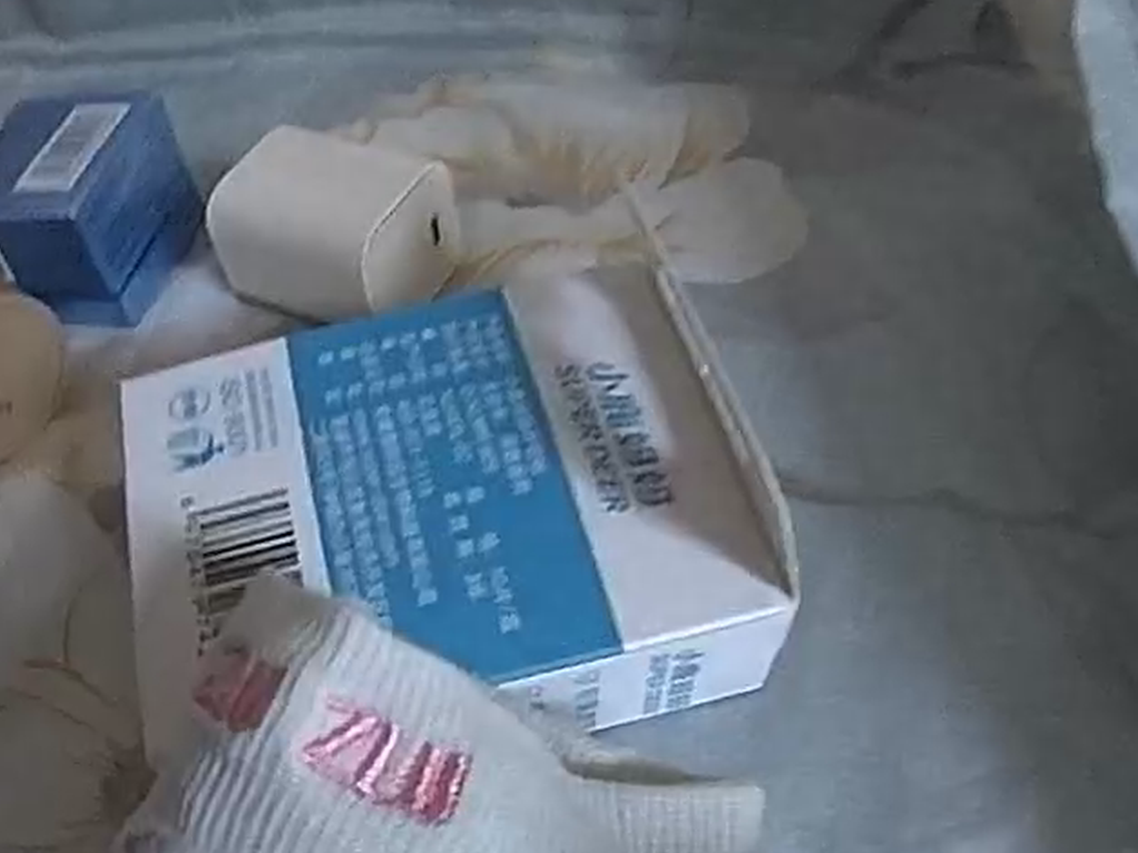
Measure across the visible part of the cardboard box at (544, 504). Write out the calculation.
Physical span ~ 8.3 cm
Endpoints: (129, 556), (772, 477)
Apparent span = sqrt((772 - 129)**2 + (556 - 477)**2) = 648 px
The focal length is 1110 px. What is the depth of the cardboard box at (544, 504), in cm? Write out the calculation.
Depth = focal length * physical span / apparent span = 1110 * 8.3 / 648 = 14.2 cm
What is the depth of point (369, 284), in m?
0.174
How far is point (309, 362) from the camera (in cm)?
15.2
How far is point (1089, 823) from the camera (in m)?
0.130
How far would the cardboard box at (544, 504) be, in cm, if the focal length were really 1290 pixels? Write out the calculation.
Depth = focal length * physical span / apparent span = 1290 * 8.3 / 648 = 16.5 cm
